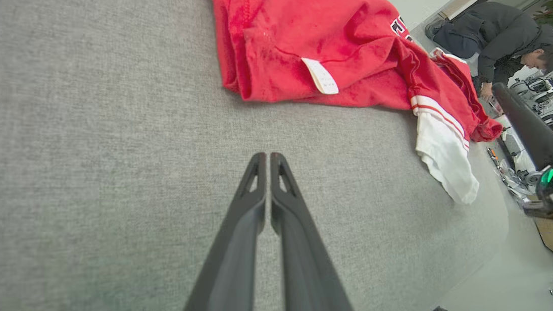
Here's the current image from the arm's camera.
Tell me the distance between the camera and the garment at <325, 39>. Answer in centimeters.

19.4 centimetres

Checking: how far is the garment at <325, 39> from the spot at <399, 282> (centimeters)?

20.6 centimetres

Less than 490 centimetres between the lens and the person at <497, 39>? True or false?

True

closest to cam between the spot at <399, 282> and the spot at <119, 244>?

The spot at <119, 244>

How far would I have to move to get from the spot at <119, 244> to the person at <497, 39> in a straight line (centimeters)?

297.9 centimetres

